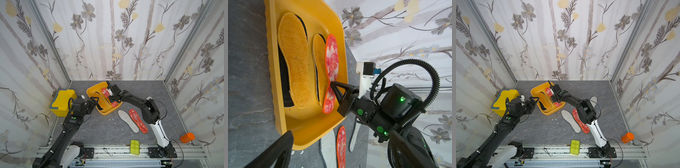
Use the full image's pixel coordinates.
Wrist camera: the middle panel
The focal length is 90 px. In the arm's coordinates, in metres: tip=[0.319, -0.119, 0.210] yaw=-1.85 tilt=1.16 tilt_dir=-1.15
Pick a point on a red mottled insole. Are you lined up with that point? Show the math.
Red mottled insole: pixel (331, 57)
Going straight down, the gripper lands at: (260, 118)
Offset right in the picture ≈ 0.131 m
Offset up in the picture ≈ 0.153 m
Picture right, in the arm's axes = (cos(yaw), sin(yaw)) = (cos(-1.85), sin(-1.85)) = (-0.276, -0.961)
Picture up, in the arm's axes = (-sin(yaw), cos(yaw)) = (0.961, -0.276)
Move = offset right × picture right + offset up × picture up = 0.131 × (-0.276, -0.961) + 0.153 × (0.961, -0.276) = (0.111, -0.168) m
Goal = tip + move = (0.319, -0.119) + (0.111, -0.168) = (0.430, -0.287) m
Distance to move = √(0.111² + (-0.168)²) = 0.201 m
Lined up (within 0.02 m)? 0.201 ≥ 0.02, so no
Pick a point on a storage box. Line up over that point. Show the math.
Storage box: pixel (278, 87)
Going straight down, the gripper lands at: (260, 118)
Offset right in the picture ≈ -0.004 m
Offset up in the picture ≈ 0.055 m
Picture right, in the arm's axes = (cos(yaw), sin(yaw)) = (cos(-1.85), sin(-1.85)) = (-0.276, -0.961)
Picture up, in the arm's axes = (-sin(yaw), cos(yaw)) = (0.961, -0.276)
Move = offset right × picture right + offset up × picture up = -0.004 × (-0.276, -0.961) + 0.055 × (0.961, -0.276) = (0.054, -0.011) m
Goal = tip + move = (0.319, -0.119) + (0.054, -0.011) = (0.373, -0.130) m
Distance to move = √(0.054² + (-0.011)²) = 0.055 m
Lined up before the move (within 0.02 m)? 0.055 ≥ 0.02, so no
